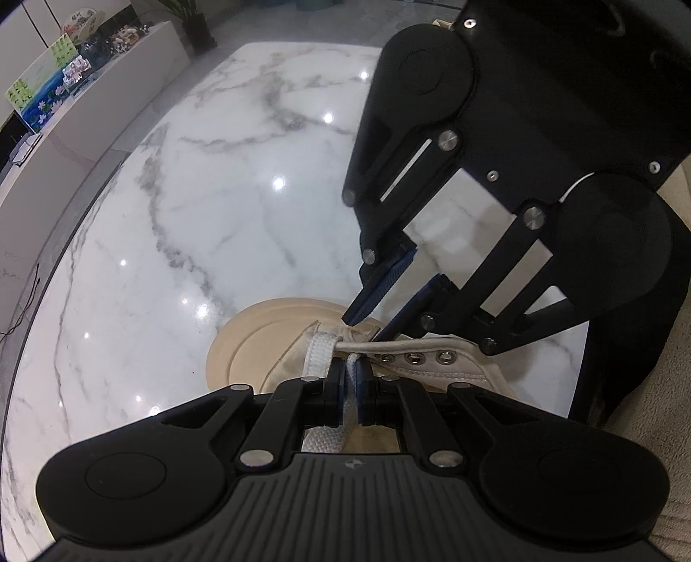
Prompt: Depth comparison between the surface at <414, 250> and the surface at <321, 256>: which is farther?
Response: The surface at <321, 256> is deeper.

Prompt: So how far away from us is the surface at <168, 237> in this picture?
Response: Around 29.0 cm.

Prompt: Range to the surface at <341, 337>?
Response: I'd say 16.5 cm.

